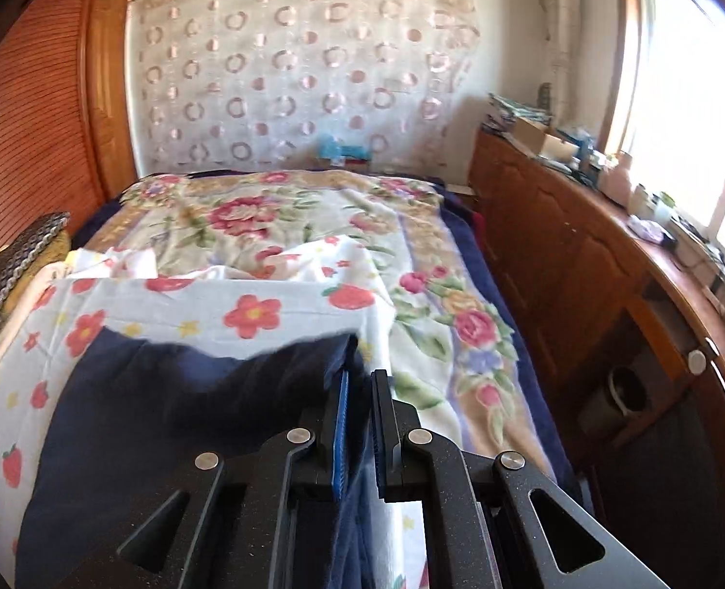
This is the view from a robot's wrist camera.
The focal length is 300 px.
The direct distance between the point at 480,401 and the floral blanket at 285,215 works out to 0.782 m.
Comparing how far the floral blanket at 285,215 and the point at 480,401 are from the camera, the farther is the floral blanket at 285,215.
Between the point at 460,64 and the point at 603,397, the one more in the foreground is the point at 603,397.
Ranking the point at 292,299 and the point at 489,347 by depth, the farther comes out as the point at 489,347.
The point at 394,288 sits 0.694 m from the camera.
